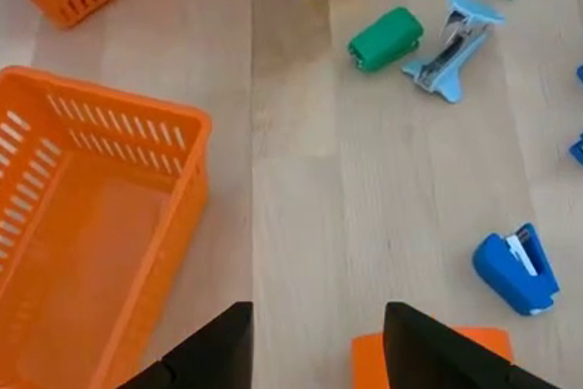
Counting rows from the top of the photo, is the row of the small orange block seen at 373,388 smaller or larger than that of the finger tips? larger
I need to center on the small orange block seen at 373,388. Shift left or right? right
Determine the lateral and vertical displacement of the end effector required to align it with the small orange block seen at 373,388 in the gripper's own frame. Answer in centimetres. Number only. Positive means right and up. 2.6, -5.3
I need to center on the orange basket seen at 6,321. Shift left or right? left
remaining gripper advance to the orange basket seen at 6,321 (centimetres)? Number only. 12.1
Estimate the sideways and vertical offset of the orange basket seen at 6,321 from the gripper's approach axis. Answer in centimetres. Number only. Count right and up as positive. -14.8, -6.9
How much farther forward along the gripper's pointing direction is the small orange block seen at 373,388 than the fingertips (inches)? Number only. 1.8
